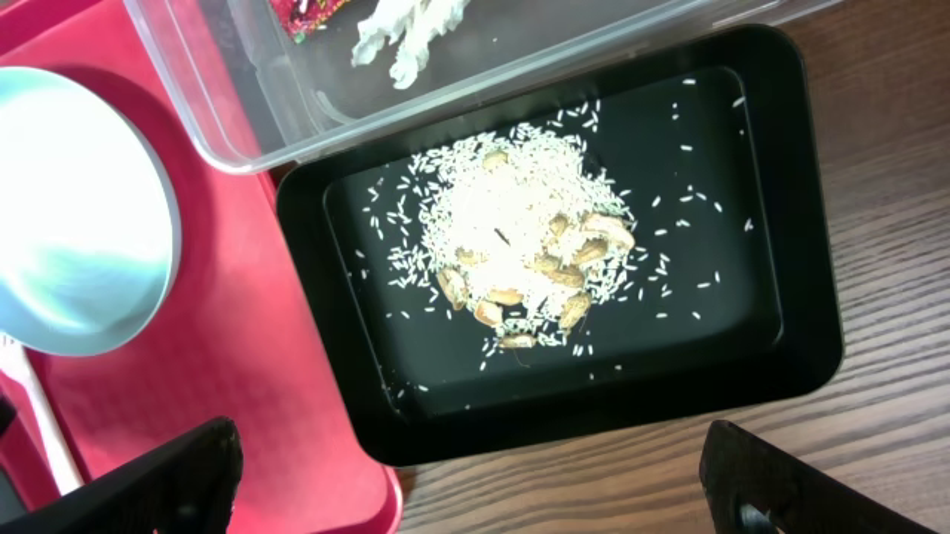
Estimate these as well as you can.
Work out how far left or right the red tray @ (226, 358) is from the claw.
a: right by 17 cm
b: left by 17 cm
b
What's the horizontal offset of the light blue bowl @ (91, 223) from the tool tip in this view?
a: left by 25 cm
b: right by 25 cm
a
Is the black tray @ (757, 355) on the gripper's right or left side?
a: right
b: left
a
From the camera, how far is the black tray @ (757, 355)?
a: 89 cm
b: 160 cm
c: 28 cm
d: 50 cm
c
